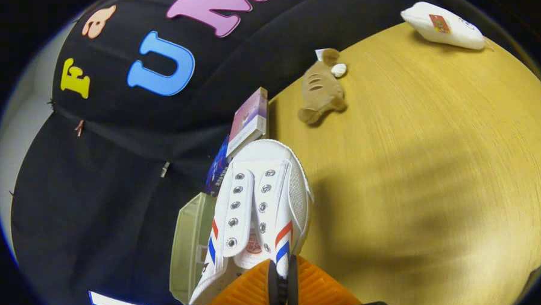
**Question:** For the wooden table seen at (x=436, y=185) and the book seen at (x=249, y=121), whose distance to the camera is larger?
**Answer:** The book.

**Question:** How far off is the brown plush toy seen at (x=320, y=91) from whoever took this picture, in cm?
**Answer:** ~41.3 cm.

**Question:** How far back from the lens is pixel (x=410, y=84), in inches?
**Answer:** ~11.4 in.

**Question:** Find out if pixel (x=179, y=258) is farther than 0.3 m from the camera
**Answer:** Yes.

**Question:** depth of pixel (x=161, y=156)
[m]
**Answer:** ~1.149 m.

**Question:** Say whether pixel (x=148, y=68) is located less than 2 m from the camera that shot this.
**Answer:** Yes.

